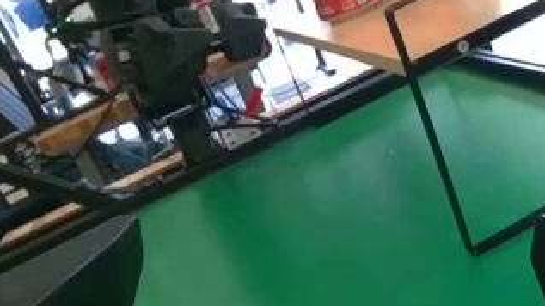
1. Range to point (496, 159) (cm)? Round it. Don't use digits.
forty-nine centimetres
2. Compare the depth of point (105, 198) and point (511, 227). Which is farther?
point (105, 198)
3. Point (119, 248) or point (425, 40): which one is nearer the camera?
point (119, 248)
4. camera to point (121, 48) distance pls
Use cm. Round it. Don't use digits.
fifty-four centimetres
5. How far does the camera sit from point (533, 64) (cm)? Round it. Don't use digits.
sixty-two centimetres
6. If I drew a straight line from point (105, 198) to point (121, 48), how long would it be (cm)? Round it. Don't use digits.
twenty-eight centimetres
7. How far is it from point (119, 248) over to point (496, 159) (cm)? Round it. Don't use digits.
forty-six centimetres
